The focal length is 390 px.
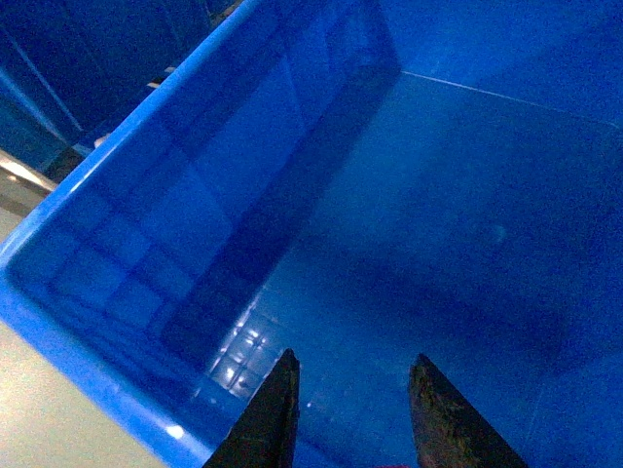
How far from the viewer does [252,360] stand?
0.315m

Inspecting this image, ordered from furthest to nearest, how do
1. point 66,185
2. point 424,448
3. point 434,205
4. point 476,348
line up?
point 434,205 → point 476,348 → point 66,185 → point 424,448

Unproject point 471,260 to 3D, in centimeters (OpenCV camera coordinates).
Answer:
(13.4, 1.6, 34.0)

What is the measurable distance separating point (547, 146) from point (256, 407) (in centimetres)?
40.1

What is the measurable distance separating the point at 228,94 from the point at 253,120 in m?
0.051

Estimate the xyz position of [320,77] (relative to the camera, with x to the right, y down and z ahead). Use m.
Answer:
(0.003, -0.181, 0.428)

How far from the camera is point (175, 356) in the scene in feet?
1.010

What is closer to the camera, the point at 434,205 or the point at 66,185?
the point at 66,185

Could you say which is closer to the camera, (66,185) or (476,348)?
(66,185)

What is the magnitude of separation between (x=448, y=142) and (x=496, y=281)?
153 millimetres

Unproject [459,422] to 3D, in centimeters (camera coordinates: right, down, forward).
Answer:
(2.6, 3.3, 7.2)

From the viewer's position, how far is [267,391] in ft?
0.270

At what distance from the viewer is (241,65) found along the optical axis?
0.973ft

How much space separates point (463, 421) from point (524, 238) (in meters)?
0.314

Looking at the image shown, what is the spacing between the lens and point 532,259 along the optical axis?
333 millimetres

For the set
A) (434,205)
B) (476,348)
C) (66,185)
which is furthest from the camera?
(434,205)

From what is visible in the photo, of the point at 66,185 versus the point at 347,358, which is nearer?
the point at 66,185

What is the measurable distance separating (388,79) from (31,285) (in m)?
0.382

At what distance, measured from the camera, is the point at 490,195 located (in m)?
0.368

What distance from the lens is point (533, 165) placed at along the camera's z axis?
37.3cm

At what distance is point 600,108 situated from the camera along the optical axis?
377 mm

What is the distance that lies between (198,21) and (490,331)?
1.815ft

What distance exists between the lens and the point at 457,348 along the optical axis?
1.004 feet
